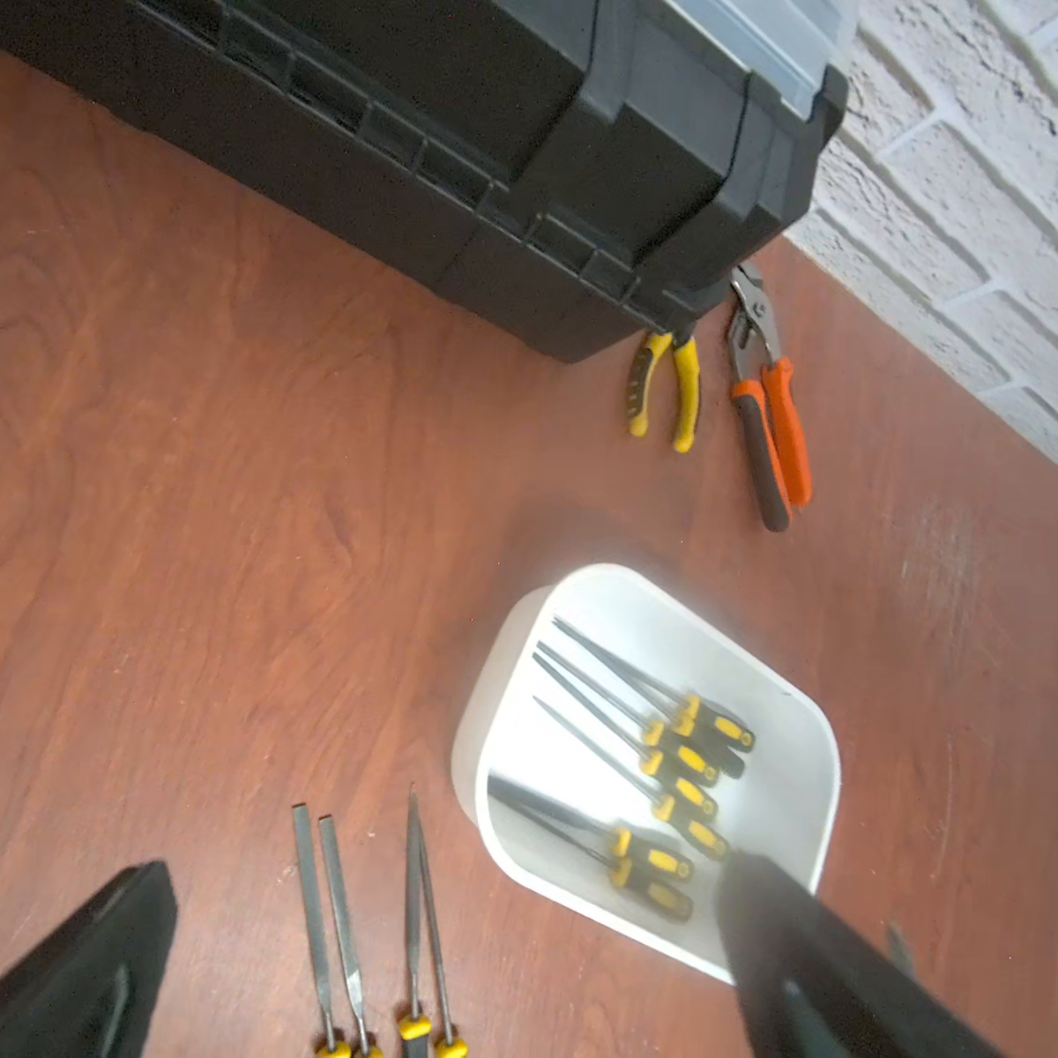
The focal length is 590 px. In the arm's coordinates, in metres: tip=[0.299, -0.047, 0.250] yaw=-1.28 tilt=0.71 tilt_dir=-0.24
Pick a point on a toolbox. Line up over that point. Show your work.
Toolbox: pixel (561, 156)
Going straight down, the gripper lands at: (268, 702)
Gap right in the picture ≈ 0.092 m
Gap up in the picture ≈ 0.220 m
Picture right, in the arm's axes = (cos(yaw), sin(yaw)) = (cos(-1.28), sin(-1.28)) = (0.287, -0.958)
Picture up, in the arm's axes = (-sin(yaw), cos(yaw)) = (0.958, 0.287)
Move = gap right × picture right + gap up × picture up = 0.092 × (0.287, -0.958) + 0.220 × (0.958, 0.287) = (0.237, -0.025) m
New position = tip + move = (0.299, -0.047) + (0.237, -0.025) = (0.536, -0.072) m
Length of the move = √(0.237² + (-0.025)²) = 0.238 m
Lined up before moving (within 0.02 m)? 0.238 ≥ 0.02, so no
